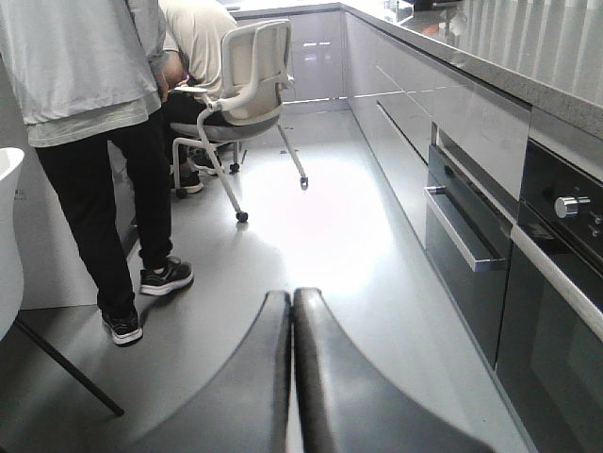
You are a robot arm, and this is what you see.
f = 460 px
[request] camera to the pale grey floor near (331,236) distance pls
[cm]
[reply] Around 203.1 cm.
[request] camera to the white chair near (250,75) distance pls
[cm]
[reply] Around 206.6 cm.
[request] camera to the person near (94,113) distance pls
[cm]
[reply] Around 121.4 cm.
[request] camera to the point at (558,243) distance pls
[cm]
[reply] Around 77.3 cm.
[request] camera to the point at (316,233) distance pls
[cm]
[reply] Around 206.9 cm.
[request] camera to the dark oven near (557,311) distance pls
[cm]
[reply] Around 81.2 cm.
